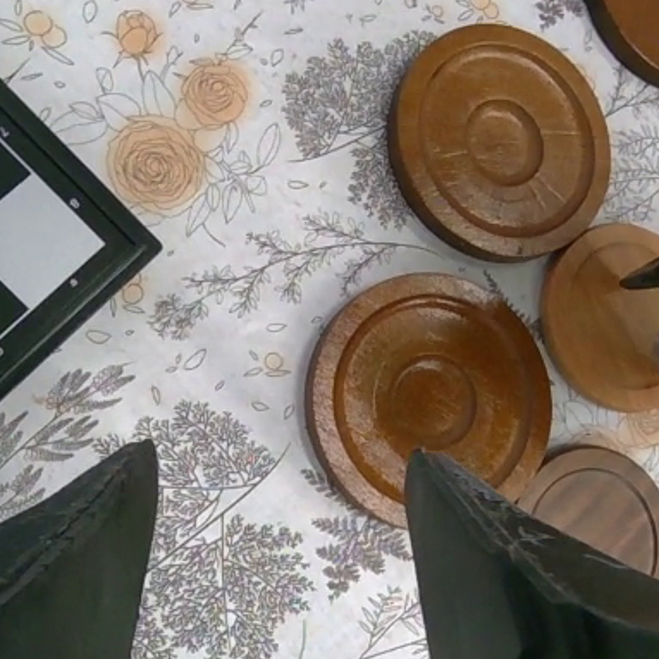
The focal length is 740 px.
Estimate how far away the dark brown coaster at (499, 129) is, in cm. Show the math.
Actual span ≈ 10.8 cm
Opposite edges: (444, 35), (552, 250)
Apparent span = √((552 - 444)² + (250 - 35)²) = 241 px
Distance from the camera = focal length · actual span / apparent span = 740 · 10.8 / 241 = 33.2 cm
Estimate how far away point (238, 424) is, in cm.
29.9
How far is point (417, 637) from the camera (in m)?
0.310
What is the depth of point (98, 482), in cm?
11.8
